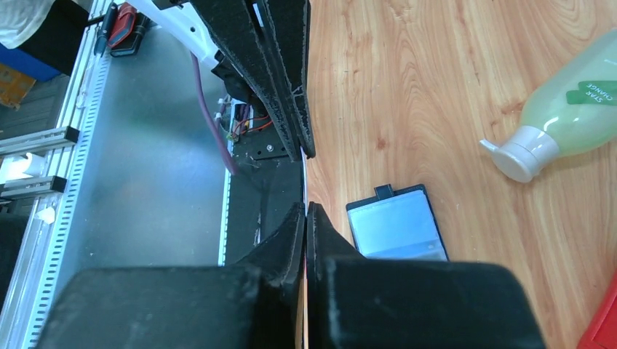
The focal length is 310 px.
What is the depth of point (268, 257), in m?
0.082
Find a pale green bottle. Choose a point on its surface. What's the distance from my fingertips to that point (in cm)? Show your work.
Where the fingertips would meet: pixel (292, 210), depth ≈ 14.9 cm
Pale green bottle: pixel (575, 108), depth ≈ 31.1 cm
Forward = object depth - fingertip depth = 31.1 - 14.9 = 16.2 cm
Right of the fingertips ≈ 27.8 cm
Down from the fingertips ≈ -8.3 cm
Straight-line distance = √(forward² + right² + down²) = √(16.2² + 27.8² + (-8.3)²) = 33.2 cm
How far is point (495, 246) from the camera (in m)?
0.349
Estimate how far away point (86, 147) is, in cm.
64.5
